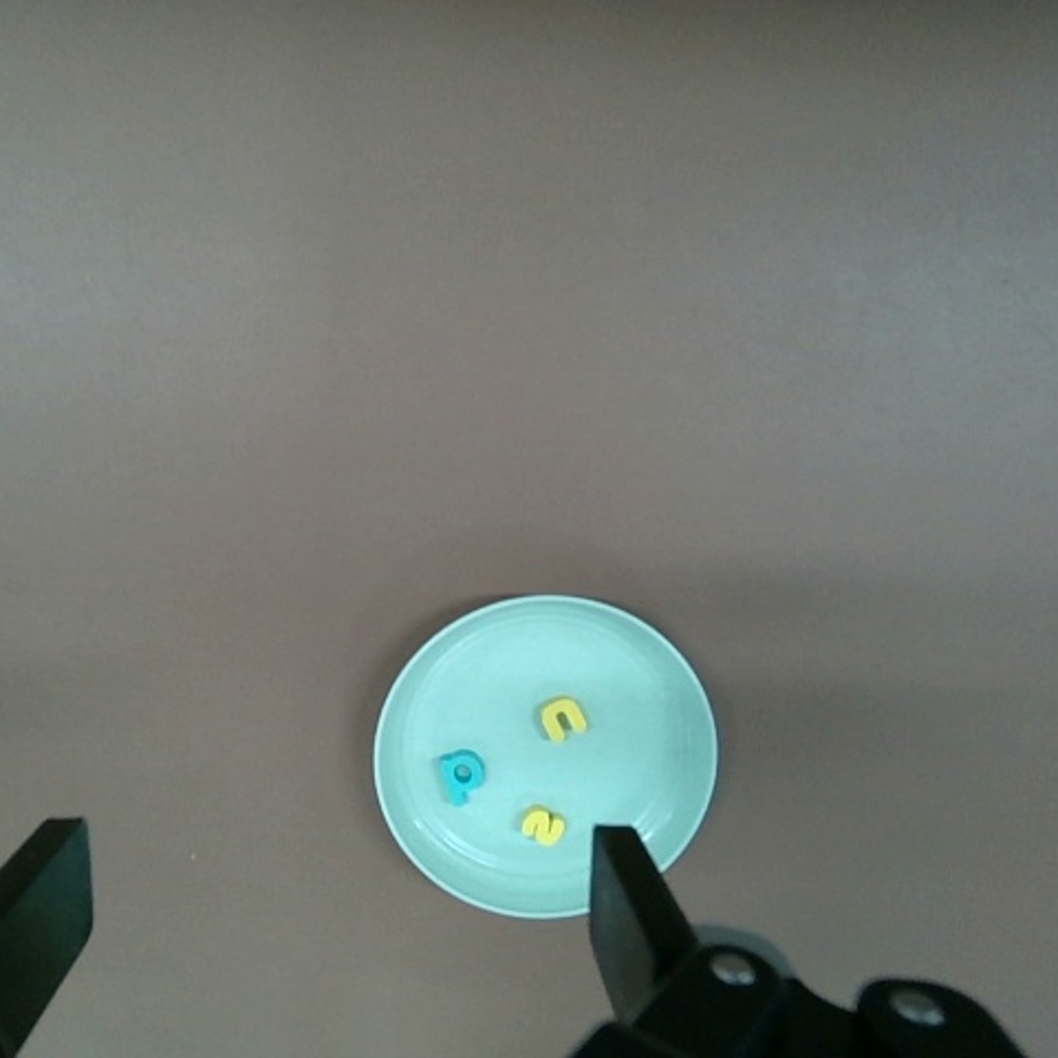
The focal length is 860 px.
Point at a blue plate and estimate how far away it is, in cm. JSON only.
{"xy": [470, 761], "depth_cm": 50.6}
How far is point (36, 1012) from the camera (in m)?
0.129
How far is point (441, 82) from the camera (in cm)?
45.7
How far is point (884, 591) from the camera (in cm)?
49.7
